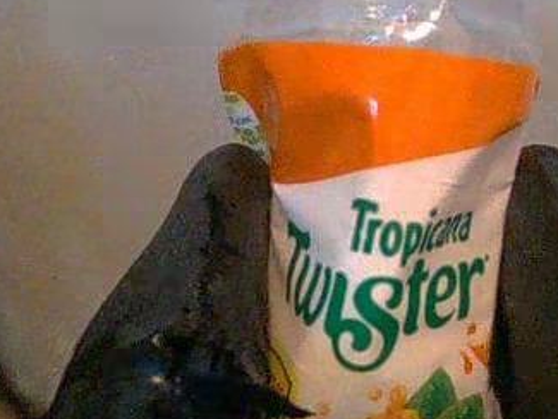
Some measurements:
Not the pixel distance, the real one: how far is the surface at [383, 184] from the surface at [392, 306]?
Straight line: 12 millimetres.
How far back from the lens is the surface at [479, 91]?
67 millimetres, roughly.
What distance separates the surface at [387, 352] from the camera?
Depth: 71 millimetres.
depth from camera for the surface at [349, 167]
Roughly 69 millimetres from the viewpoint.
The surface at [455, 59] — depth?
Approximately 66 millimetres.
